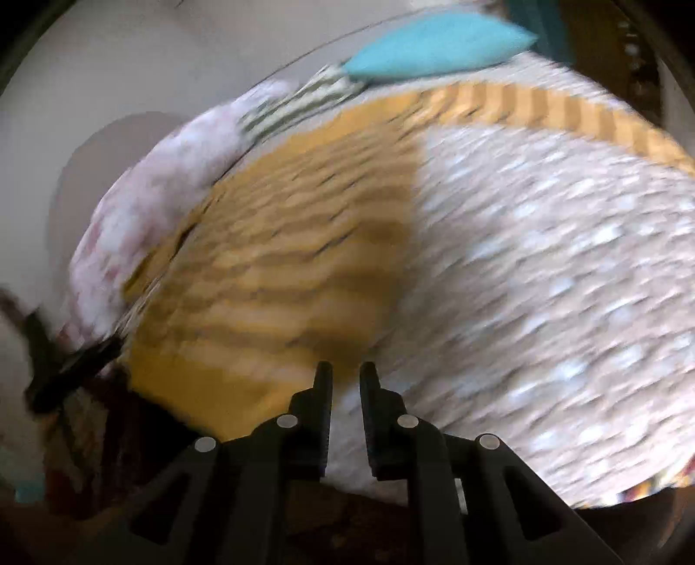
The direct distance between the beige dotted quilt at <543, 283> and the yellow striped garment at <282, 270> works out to 18.5 cm.
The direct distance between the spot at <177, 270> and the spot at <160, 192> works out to 36.5 cm.
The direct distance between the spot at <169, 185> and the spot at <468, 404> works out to 78.3 cm.
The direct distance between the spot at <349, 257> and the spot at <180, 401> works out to 19.2 cm.
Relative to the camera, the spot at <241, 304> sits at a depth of 22.1 cm.
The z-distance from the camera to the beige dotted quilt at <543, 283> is 10.4 cm.
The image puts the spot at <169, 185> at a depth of 56.3 cm.
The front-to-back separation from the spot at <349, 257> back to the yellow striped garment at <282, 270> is 3.3 cm.
